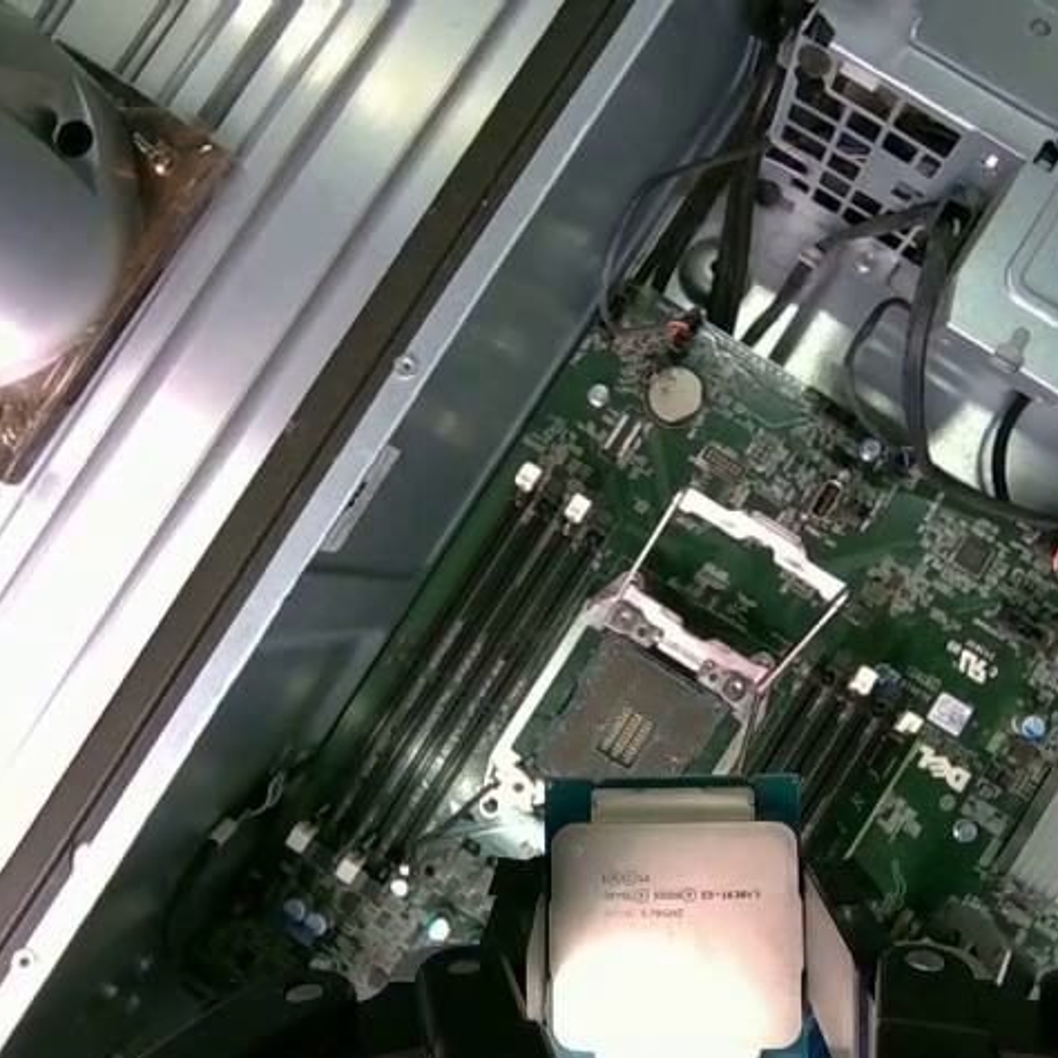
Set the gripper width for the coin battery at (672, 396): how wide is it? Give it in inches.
About 0.8 in.
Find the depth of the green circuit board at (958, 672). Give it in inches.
About 12.5 in.
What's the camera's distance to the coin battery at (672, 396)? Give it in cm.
About 31.9 cm.
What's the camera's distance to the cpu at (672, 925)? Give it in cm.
About 14.4 cm.
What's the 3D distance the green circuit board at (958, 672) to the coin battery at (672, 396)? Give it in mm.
About 144 mm.
